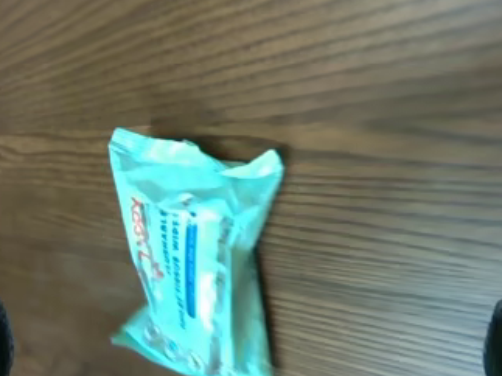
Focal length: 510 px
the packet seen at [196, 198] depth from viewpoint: 0.217 m
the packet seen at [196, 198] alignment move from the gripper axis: 0.022 m to the left, 0.041 m down
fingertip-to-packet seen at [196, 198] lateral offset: 0.022 m to the left
